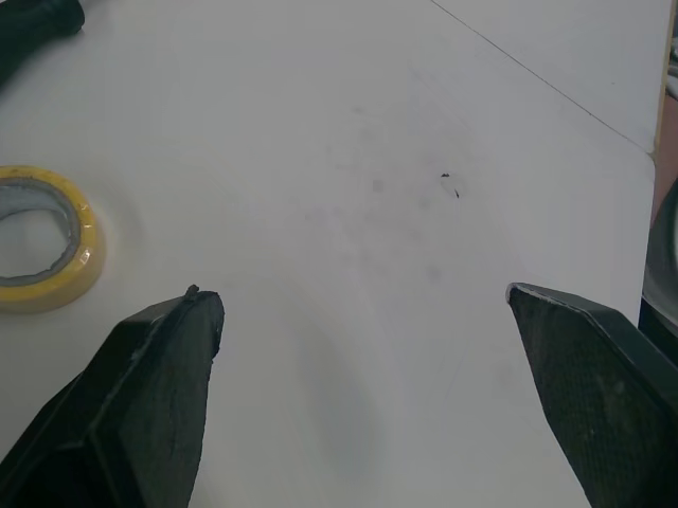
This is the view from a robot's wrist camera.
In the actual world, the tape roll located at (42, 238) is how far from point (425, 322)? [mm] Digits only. 155
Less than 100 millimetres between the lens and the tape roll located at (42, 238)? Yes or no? No
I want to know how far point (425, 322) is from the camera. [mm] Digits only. 187
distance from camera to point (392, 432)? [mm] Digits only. 160
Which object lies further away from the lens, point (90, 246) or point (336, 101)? point (336, 101)
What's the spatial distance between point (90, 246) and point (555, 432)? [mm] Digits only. 141
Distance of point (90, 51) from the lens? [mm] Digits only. 179
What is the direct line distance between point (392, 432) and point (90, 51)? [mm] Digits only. 204
